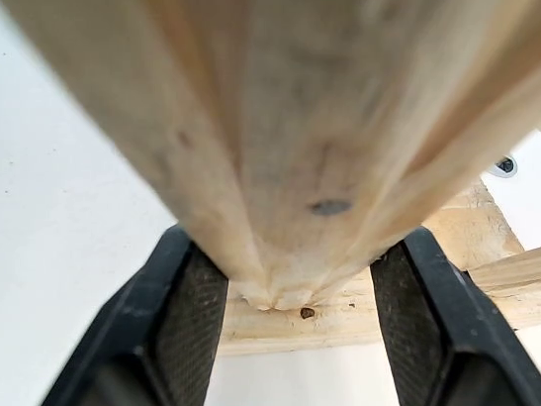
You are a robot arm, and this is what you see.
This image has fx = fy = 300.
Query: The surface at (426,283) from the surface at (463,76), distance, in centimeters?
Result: That's roughly 3.9 cm.
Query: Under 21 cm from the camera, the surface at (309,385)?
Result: Yes.
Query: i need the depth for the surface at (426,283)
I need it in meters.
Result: It's roughly 0.058 m from the lens.
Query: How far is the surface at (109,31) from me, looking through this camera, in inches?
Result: About 1.5 in.
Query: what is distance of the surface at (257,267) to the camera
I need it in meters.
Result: Its depth is about 0.074 m.
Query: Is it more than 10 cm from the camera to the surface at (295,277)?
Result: No.
